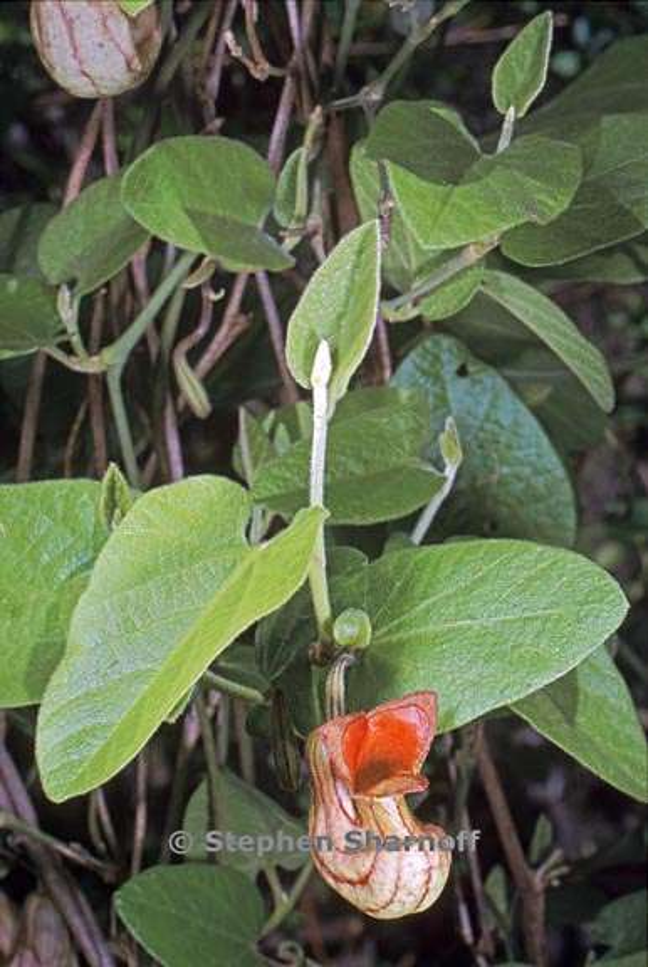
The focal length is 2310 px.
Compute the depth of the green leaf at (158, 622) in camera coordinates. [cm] approximately 33.8 cm
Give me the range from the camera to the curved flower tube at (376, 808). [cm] approximately 34.5 cm
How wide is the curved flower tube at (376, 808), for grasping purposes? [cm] approximately 1.9 cm
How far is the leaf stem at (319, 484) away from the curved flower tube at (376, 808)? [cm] approximately 4.9 cm
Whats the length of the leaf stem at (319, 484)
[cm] approximately 4.5 cm
